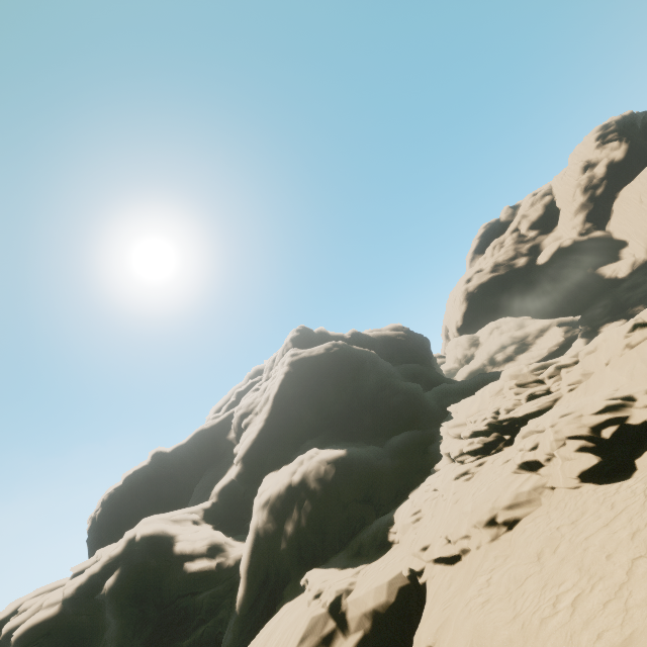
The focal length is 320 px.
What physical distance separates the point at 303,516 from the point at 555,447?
652 inches

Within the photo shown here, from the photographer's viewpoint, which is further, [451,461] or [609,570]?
[451,461]

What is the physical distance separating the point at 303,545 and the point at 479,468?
12.6m

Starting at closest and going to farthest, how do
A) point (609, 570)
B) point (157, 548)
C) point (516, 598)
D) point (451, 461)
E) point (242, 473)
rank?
point (609, 570)
point (516, 598)
point (451, 461)
point (157, 548)
point (242, 473)

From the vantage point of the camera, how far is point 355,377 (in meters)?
41.2

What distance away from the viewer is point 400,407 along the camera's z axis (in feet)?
118

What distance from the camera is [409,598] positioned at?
1372 centimetres

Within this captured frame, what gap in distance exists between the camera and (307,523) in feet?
71.7

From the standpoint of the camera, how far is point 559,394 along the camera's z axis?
55.3ft

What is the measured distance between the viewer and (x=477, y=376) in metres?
46.2

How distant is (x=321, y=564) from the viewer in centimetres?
2064

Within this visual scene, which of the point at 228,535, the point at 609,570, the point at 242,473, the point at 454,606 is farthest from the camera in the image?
the point at 242,473

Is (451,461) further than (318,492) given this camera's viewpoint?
No

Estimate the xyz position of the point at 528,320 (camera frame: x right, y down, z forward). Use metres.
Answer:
(50.11, -0.62, 79.19)

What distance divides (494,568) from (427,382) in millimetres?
48133

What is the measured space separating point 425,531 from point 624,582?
10743mm

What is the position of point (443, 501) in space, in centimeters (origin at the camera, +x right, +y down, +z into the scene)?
(612, 911, 1652)

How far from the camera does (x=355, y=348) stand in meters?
47.1

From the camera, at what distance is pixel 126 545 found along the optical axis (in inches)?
977

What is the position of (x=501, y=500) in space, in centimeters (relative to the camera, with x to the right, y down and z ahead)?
(658, 655, 1194)

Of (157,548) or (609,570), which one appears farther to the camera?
(157,548)

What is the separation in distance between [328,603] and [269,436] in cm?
2266

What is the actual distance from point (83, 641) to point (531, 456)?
35.0m
